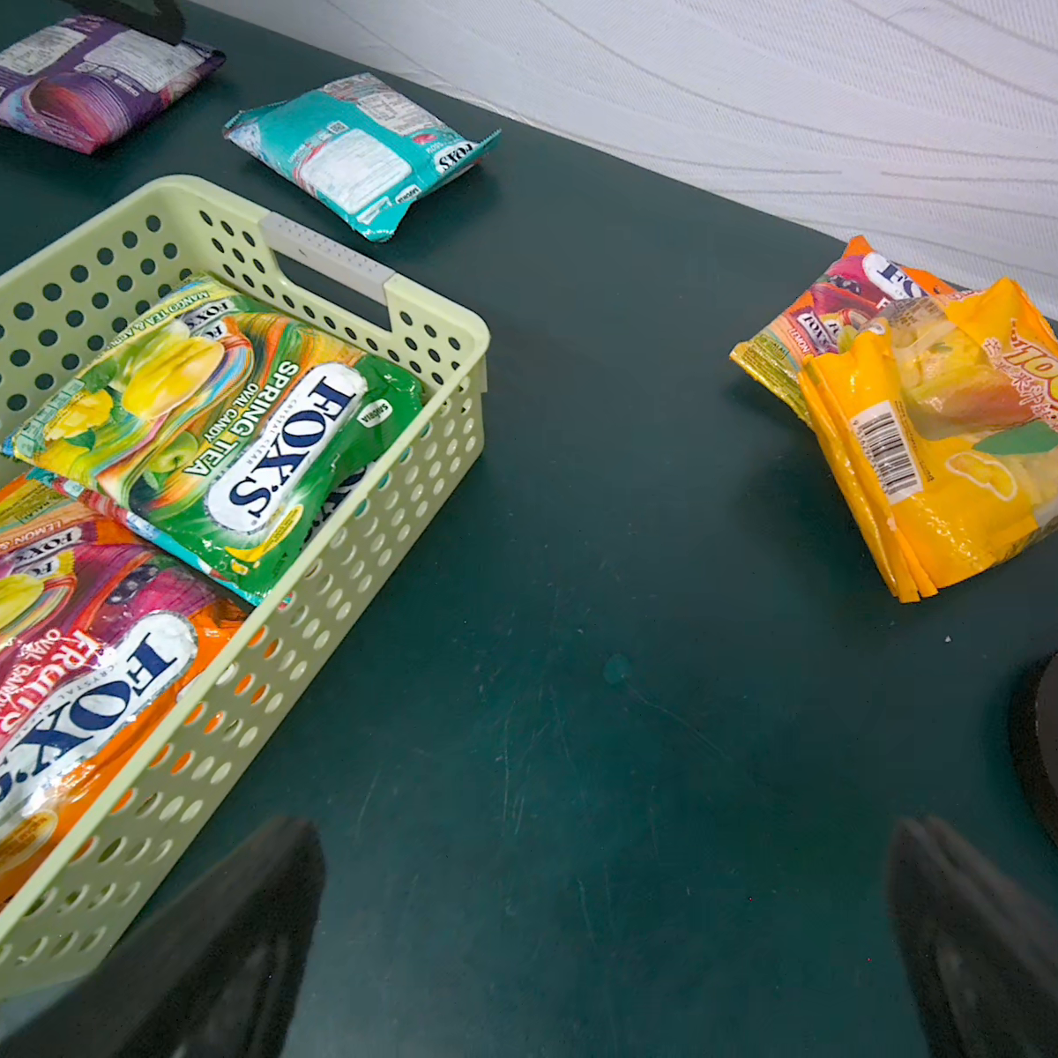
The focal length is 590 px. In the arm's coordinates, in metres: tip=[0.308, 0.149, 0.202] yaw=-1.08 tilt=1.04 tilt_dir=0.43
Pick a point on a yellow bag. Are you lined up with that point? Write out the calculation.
Yellow bag: at (972, 450)
Where the gripper would land, going straight down: (547, 902)
Offset right in the image ≈ 0.214 m
Offset up in the image ≈ 0.193 m
Image right, in the arm's axes = (cos(yaw), sin(yaw)) = (cos(-1.08), sin(-1.08)) = (0.471, -0.882)
Image up, in the arm's axes = (-sin(yaw), cos(yaw)) = (0.882, 0.471)
Move = offset right × image right + offset up × image up = 0.214 × (0.471, -0.882) + 0.193 × (0.882, 0.471) = (0.271, -0.098) m
Target = tip + move = (0.308, 0.149) + (0.271, -0.098) = (0.579, 0.051) m
Length of the move = √(0.271² + (-0.098)²) = 0.288 m
Lined up (within 0.02 m)? 0.288 ≥ 0.02, so no
